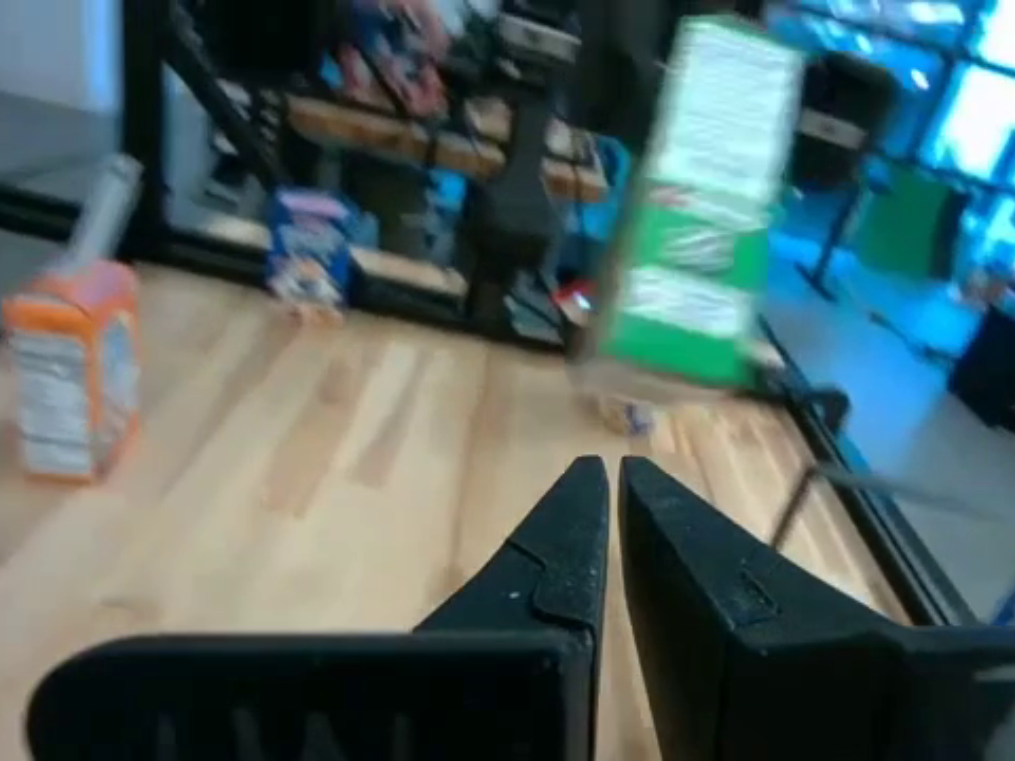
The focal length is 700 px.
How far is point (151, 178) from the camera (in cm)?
66.3
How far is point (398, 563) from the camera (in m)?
0.48
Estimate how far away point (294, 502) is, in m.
0.51
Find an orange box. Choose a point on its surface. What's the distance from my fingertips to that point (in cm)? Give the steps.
Where the fingertips would meet: pixel (623, 496), depth ≈ 10.9 cm
Orange box: pixel (68, 318), depth ≈ 38.5 cm
Forward = object depth - fingertip depth = 38.5 - 10.9 = 27.6 cm
Right of the fingertips ≈ -28.4 cm
Down from the fingertips ≈ -5.2 cm
Straight-line distance = √(forward² + right² + down²) = √(27.6² + (-28.4)² + (-5.2)²) = 39.9 cm
